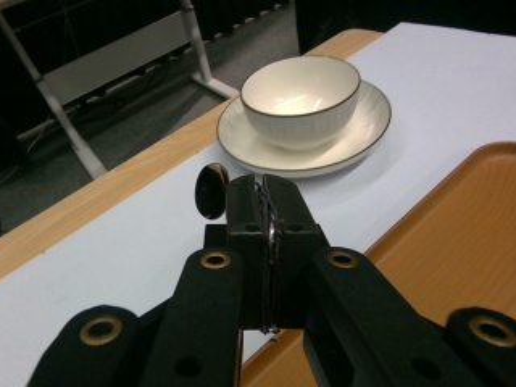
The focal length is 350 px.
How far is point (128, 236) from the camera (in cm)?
34.6
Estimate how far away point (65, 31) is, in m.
1.579
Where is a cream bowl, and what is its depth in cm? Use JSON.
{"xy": [300, 92], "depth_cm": 38.6}
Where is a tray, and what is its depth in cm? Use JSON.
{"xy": [471, 252], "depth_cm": 25.1}
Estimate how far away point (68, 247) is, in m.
0.354
